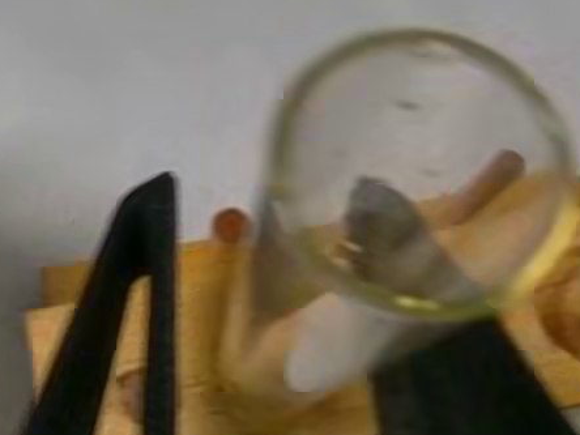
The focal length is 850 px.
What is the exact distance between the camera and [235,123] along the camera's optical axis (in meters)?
0.26

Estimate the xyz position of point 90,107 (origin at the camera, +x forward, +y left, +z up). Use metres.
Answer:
(0.250, 0.061, 0.033)

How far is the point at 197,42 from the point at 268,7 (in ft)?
0.09

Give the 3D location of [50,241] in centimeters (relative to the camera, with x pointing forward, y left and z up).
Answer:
(23.5, 6.9, -0.7)

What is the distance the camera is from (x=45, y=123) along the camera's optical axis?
0.25 meters

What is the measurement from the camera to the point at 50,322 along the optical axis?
0.13 meters

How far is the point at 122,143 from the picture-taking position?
0.25 meters

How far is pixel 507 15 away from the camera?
0.922 ft

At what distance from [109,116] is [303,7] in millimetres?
72

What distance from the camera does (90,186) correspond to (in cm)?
24.2

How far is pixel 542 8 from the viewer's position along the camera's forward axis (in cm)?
28.4

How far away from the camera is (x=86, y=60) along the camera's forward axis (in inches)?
10.03

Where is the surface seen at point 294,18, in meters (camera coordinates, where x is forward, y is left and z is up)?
(0.270, 0.000, 0.063)

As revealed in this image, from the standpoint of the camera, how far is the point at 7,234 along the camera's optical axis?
23.3cm
